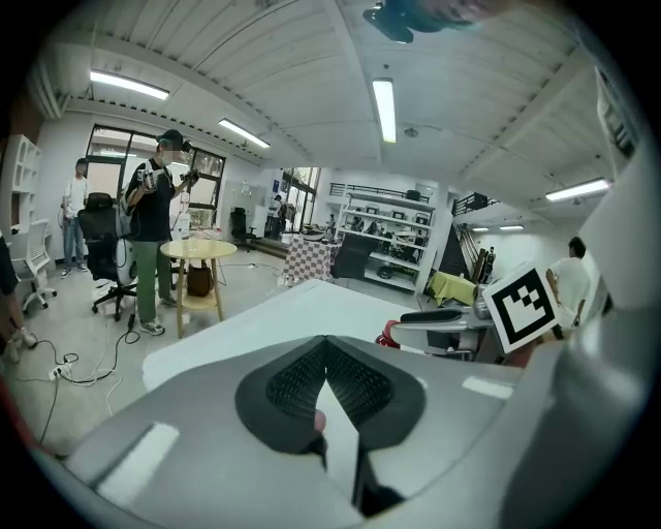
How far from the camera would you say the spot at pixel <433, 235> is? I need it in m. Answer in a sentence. The camera is 3.02 meters from the spot at pixel <433, 235>.
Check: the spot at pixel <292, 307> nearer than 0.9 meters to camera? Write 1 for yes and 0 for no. 1
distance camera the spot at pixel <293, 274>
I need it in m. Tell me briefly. Somewhere near 2.32 meters.
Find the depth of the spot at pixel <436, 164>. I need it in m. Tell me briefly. Looks like 2.72 meters.
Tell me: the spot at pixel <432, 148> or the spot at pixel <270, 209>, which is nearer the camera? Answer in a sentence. The spot at pixel <432, 148> is nearer.
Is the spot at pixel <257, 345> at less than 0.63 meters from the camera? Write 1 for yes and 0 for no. 1
